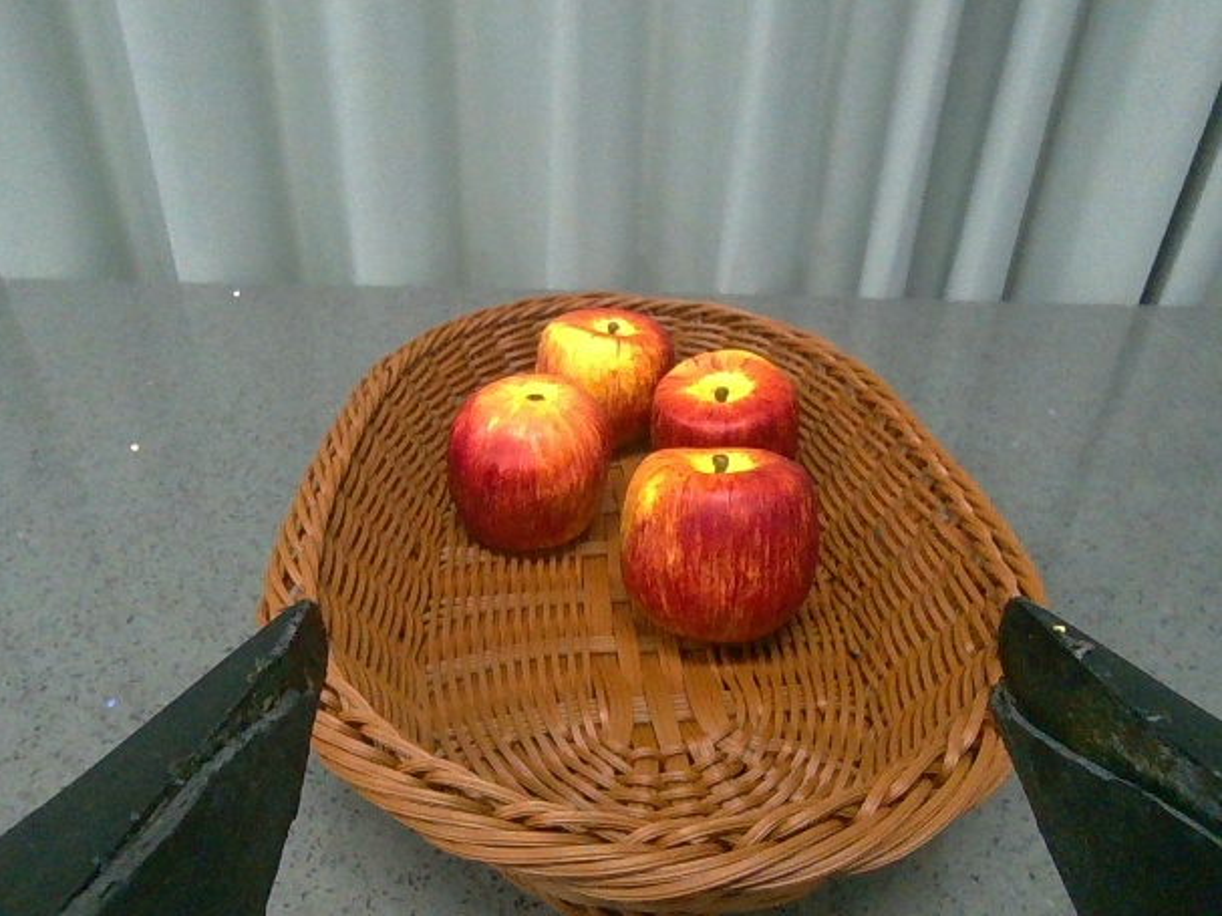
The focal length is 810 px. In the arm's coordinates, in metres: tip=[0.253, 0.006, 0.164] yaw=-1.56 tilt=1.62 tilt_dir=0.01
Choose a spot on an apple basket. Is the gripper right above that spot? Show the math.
Apple basket: at (641, 836)
Going straight down, the gripper lands: below the image
Offset right in the image ≈ 0.006 m
Offset up in the image ≈ 0.030 m
Image right, in the arm's axes = (cos(yaw), sin(yaw)) = (cos(-1.56), sin(-1.56)) = (0.011, -1.000)
Image up, in the arm's axes = (-sin(yaw), cos(yaw)) = (1.000, 0.011)
Move = offset right · image right + offset up · image up = 0.006 · (0.011, -1.000) + 0.030 · (1.000, 0.011) = (0.030, -0.006) m
Target = tip + move = (0.253, 0.006) + (0.030, -0.006) = (0.283, 0.000) m
Distance to move = √(0.030² + (-0.006)²) = 0.031 m
Lined up (within 0.02 m)? 0.031 ≥ 0.02, so no
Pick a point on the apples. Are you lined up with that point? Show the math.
Apples: at (717, 538)
Going straight down, the gripper lands: below the image
Offset right in the image ≈ 0.038 m
Offset up in the image ≈ 0.136 m
Image right, in the arm's axes = (cos(yaw), sin(yaw)) = (cos(-1.56), sin(-1.56)) = (0.011, -1.000)
Image up, in the arm's axes = (-sin(yaw), cos(yaw)) = (1.000, 0.011)
Move = offset right · image right + offset up · image up = 0.038 · (0.011, -1.000) + 0.136 · (1.000, 0.011) = (0.136, -0.037) m
Target = tip + move = (0.253, 0.006) + (0.136, -0.037) = (0.389, -0.031) m
Distance to move = √(0.136² + (-0.037)²) = 0.141 m
Lined up (within 0.02 m)? 0.141 ≥ 0.02, so no
